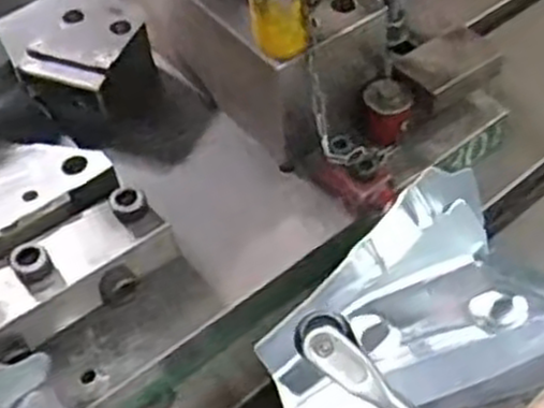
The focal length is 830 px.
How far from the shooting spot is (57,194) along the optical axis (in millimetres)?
604

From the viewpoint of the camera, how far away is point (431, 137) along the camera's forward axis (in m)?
0.686

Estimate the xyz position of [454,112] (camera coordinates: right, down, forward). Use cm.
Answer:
(15.8, -7.9, 69.0)

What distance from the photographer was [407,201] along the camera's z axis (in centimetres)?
57.3

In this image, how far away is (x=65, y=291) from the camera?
1.878 ft

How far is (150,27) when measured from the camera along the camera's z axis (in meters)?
0.728

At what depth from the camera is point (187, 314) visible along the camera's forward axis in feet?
1.965

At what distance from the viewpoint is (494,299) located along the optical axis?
1.825ft

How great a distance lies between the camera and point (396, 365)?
535 millimetres

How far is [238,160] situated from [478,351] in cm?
25.0

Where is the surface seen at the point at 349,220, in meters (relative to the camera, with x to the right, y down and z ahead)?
(0.062, 0.012, 0.637)

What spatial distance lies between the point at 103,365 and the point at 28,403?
0.076m

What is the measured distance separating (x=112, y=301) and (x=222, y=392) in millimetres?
101

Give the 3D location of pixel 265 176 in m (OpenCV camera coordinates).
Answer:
(-0.002, -0.023, 0.661)

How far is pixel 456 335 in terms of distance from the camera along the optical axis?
540mm
